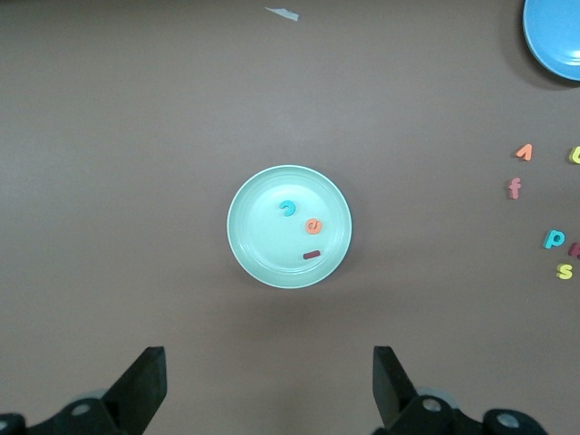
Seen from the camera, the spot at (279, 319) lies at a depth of 59.9 centimeters.
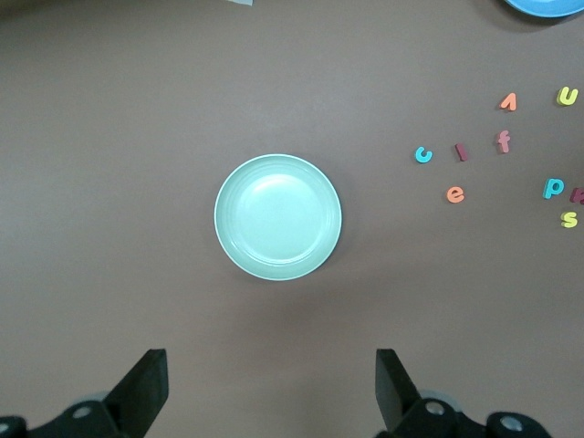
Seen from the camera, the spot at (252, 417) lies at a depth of 62.1 centimeters.
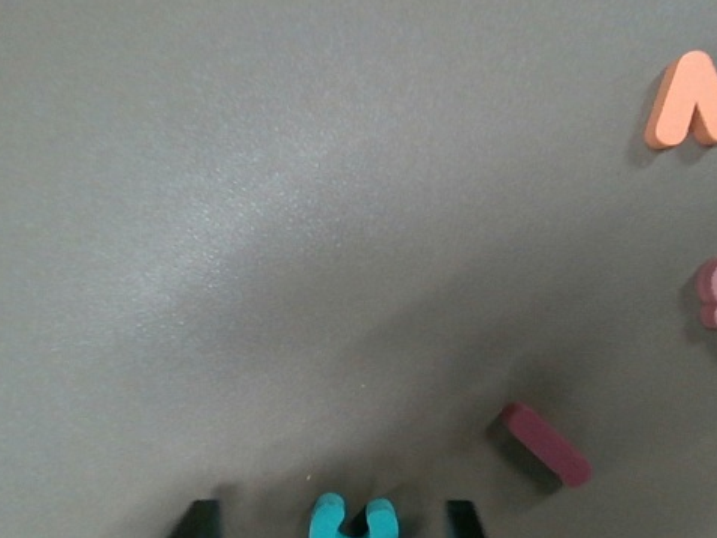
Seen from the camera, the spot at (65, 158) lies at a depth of 15.9 centimeters.
